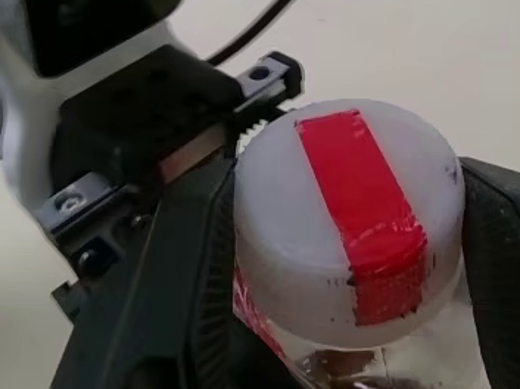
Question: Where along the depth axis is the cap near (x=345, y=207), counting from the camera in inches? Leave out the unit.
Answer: 3.4

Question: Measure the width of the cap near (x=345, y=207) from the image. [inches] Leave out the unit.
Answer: 1.3

